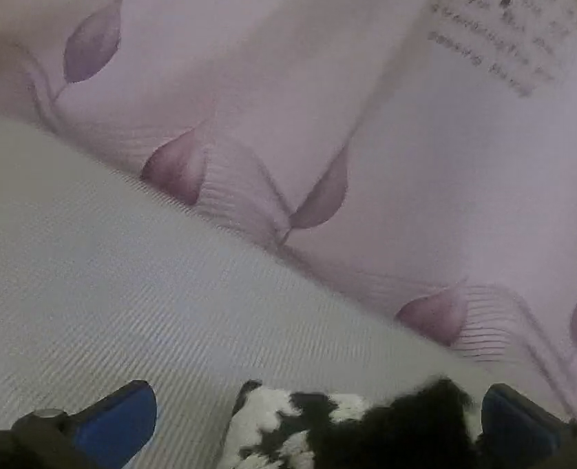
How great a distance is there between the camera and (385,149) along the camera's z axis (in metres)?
0.36

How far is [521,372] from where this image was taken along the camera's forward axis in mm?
431

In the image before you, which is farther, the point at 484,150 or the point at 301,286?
the point at 301,286

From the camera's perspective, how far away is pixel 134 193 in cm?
41.3

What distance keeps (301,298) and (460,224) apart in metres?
0.14

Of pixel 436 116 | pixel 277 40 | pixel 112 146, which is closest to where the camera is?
pixel 436 116

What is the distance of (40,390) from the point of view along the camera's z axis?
0.650 ft

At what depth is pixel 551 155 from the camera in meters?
0.35

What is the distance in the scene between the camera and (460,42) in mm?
304

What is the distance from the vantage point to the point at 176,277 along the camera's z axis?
0.34 m

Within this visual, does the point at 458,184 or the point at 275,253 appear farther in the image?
the point at 275,253

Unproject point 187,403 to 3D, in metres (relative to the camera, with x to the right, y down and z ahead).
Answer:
(-0.050, 0.083, 0.238)

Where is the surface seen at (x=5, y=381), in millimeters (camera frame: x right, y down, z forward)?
(-124, 62, 191)

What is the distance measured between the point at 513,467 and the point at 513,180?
0.29 m

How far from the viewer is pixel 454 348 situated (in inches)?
16.95

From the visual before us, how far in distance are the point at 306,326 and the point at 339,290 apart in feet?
0.25

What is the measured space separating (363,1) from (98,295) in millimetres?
284

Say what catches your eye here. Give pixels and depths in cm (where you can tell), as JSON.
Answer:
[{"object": "leaf-print curtain", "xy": [329, 82], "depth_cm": 38.7}, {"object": "small black-and-white patterned knit garment", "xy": [329, 461]}]
